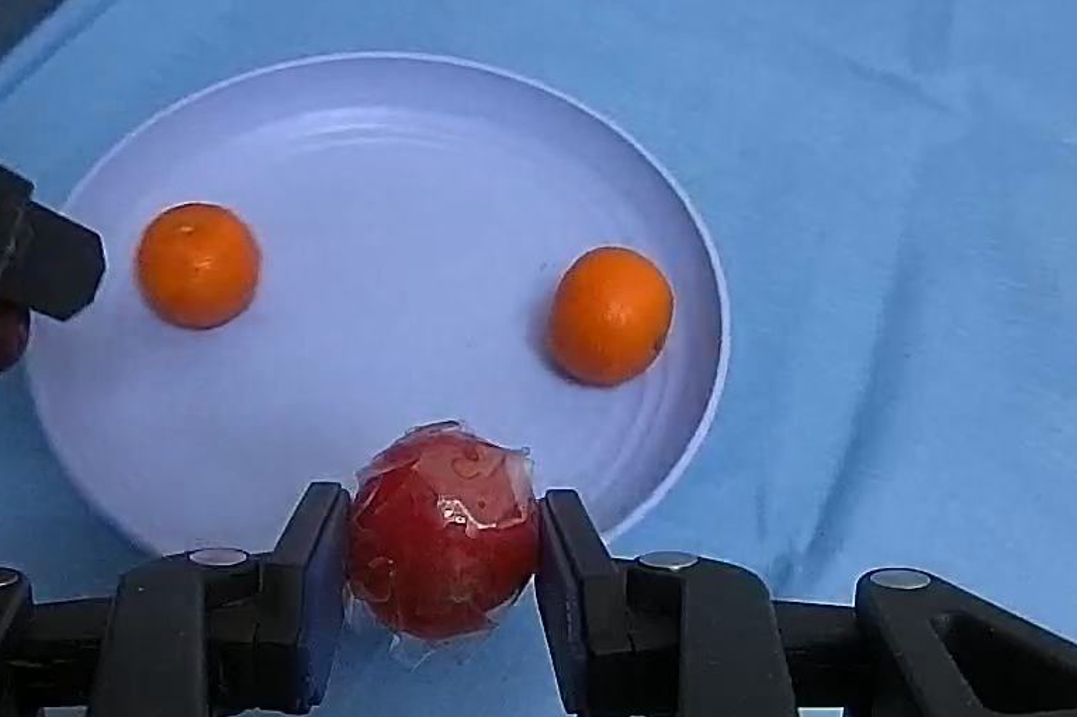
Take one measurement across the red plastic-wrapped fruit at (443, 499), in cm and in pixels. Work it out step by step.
Real size ≈ 2.9 cm
Edges: (443, 423), (443, 640)
Size in pixels = 640 − 423 = 217 px
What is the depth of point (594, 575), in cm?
10.7
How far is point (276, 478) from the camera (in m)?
0.273
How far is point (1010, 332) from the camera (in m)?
0.311
